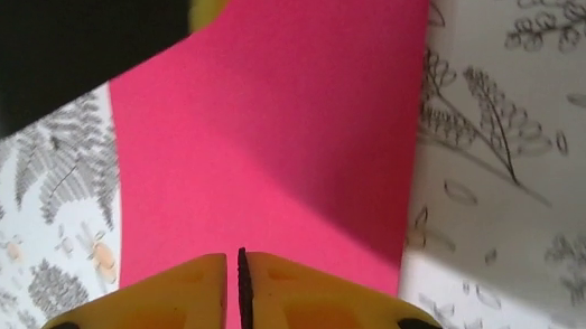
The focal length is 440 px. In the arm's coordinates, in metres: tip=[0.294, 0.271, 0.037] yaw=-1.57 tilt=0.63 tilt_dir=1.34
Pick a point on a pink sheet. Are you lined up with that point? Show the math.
Pink sheet: pixel (266, 132)
Going straight down, the gripper lands at: (291, 217)
Offset right in the image: about -0.007 m
Offset up in the image: about 0.022 m
Image right, in the arm's axes = (cos(yaw), sin(yaw)) = (cos(-1.57), sin(-1.57)) = (0.001, -1.000)
Image up, in the arm's axes = (-sin(yaw), cos(yaw)) = (1.000, 0.001)
Move = offset right * image right + offset up * image up = -0.007 * (0.001, -1.000) + 0.022 * (1.000, 0.001) = (0.022, 0.007) m
Target = tip + move = (0.294, 0.271) + (0.022, 0.007) = (0.316, 0.278) m
Length of the move = sqrt(0.022^2 + 0.007^2) = 0.023 m
Lined up (within 0.02 m)? 0.023 >= 0.02, so no
